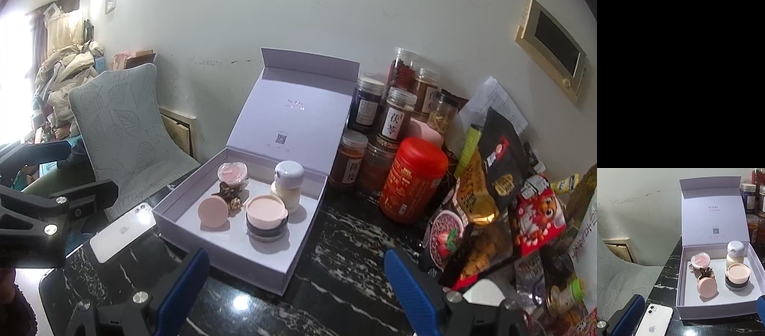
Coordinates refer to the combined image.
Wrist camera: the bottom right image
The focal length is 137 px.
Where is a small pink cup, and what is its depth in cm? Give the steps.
Pixel: (699, 260)
Opposite edges: (690, 261), (710, 260)
Size in pixels = √((710 - 690)² + (261 - 260)²) = 20 px
Real size ≈ 5.6 cm
Depth = focal length × real size / size in pixels = 137 × 5.6 / 20 = 38.4 cm
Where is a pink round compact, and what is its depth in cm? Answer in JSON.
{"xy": [707, 287], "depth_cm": 33.5}
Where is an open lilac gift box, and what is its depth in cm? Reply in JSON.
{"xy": [723, 310], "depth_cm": 28.2}
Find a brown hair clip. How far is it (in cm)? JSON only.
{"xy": [705, 272], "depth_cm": 37.2}
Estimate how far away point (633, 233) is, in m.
0.82
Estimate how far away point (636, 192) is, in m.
0.65
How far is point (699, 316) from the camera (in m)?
0.30
